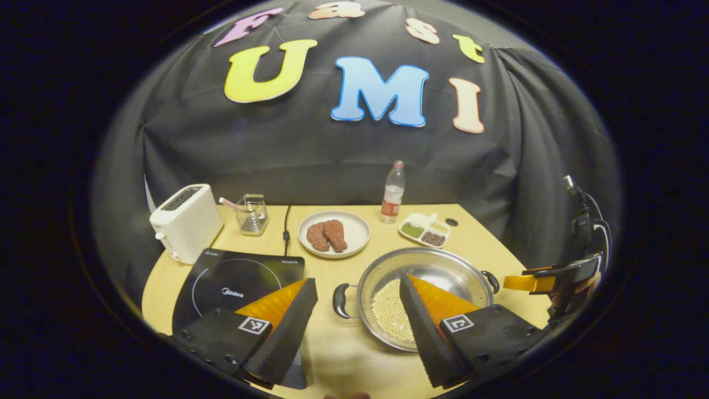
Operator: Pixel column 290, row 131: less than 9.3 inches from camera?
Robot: No.
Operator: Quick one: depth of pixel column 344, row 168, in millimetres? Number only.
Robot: 655
